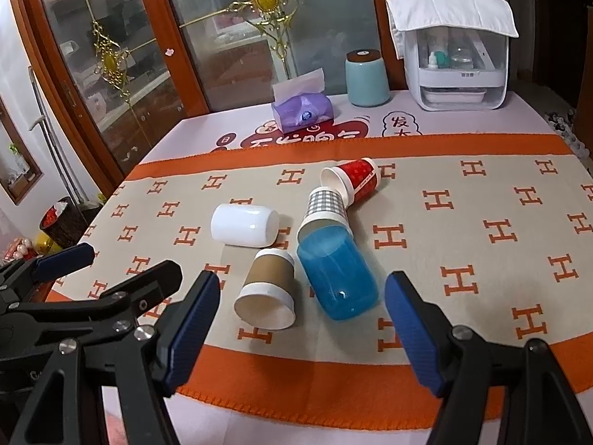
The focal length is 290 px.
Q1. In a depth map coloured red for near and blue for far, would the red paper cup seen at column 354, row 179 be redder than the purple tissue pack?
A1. yes

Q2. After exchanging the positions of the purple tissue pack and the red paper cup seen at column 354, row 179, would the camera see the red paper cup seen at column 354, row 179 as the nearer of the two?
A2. no

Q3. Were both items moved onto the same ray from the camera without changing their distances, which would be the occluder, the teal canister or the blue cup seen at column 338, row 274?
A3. the blue cup

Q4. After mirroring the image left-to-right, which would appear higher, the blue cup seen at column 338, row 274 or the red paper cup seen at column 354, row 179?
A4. the red paper cup

